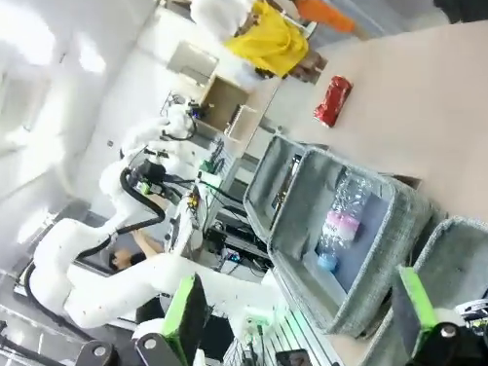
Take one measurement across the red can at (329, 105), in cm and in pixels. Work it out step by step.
Physical size ≈ 12.8 cm
Endpoints: (321, 123), (344, 77)
Size in pixels = √((344 − 321)² + (123 − 77)²) = 51 px
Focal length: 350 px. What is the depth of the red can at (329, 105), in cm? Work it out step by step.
Distance = focal length × physical size ÷ size in pixels = 350 × 12.8 ÷ 51 = 87.8 cm
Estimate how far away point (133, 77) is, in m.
4.95
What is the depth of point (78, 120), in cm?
372.0
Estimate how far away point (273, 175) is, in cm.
99.0
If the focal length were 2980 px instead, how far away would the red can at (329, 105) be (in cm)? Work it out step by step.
Distance = focal length × physical size ÷ size in pixels = 2980 × 12.8 ÷ 51 = 747.9 cm
